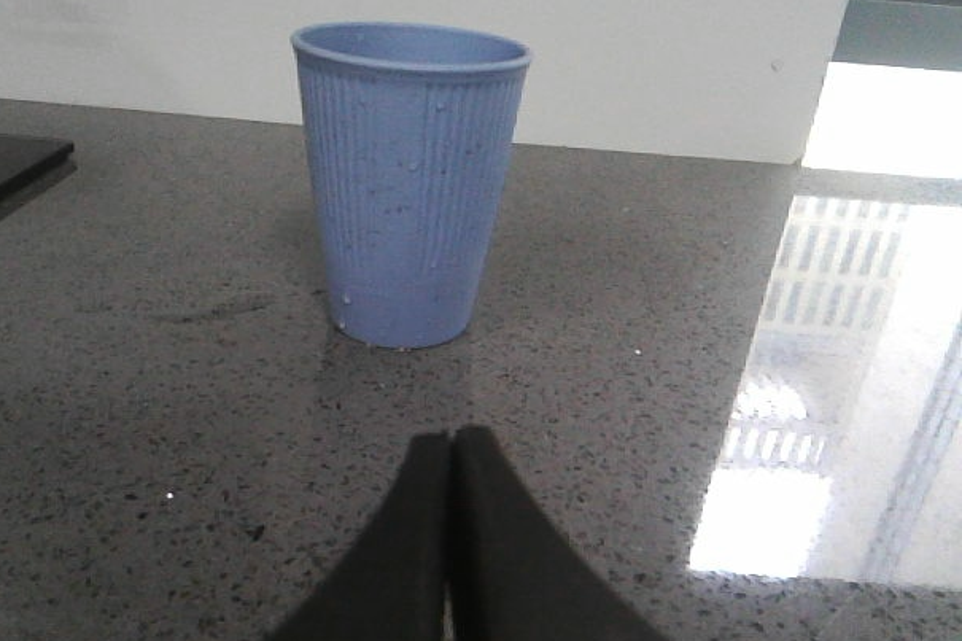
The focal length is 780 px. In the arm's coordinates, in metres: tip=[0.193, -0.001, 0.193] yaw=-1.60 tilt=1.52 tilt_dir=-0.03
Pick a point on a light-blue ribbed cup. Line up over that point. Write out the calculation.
Light-blue ribbed cup: pixel (409, 105)
Going straight down, the gripper lands: below the picture
Gap right in the picture ≈ -0.013 m
Gap up in the picture ≈ 0.144 m
Picture right, in the arm's axes = (cos(yaw), sin(yaw)) = (cos(-1.60), sin(-1.60)) = (-0.029, -1.000)
Picture up, in the arm's axes = (-sin(yaw), cos(yaw)) = (1.000, -0.029)
Move = gap right × picture right + gap up × picture up = -0.013 × (-0.029, -1.000) + 0.144 × (1.000, -0.029) = (0.144, 0.009) m
New position = tip + move = (0.193, -0.001) + (0.144, 0.009) = (0.337, 0.008) m
Distance to move = √(0.144² + 0.009²) = 0.144 m
Lined up to begin with (within 0.02 m)? 0.144 ≥ 0.02, so no
